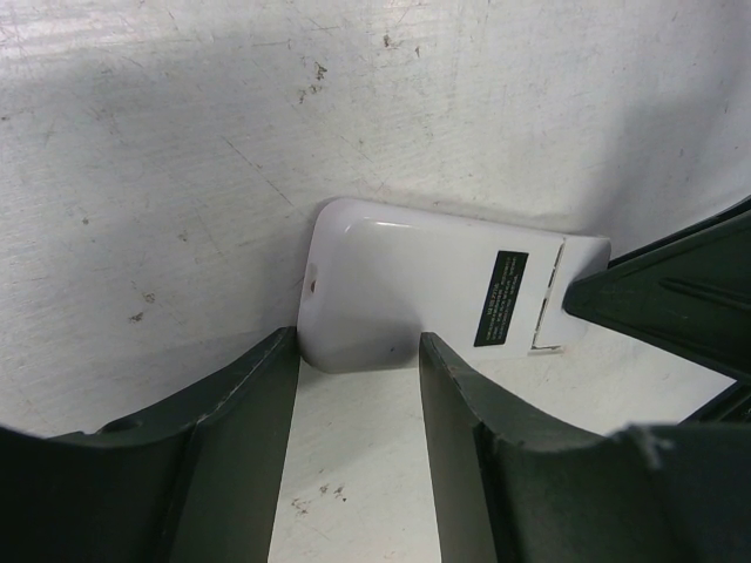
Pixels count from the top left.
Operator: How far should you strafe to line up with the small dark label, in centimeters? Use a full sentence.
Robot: Centering the tool tip on the small dark label calls for a sideways translation of 5.4 cm to the right.
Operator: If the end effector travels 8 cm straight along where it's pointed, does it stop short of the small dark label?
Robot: no
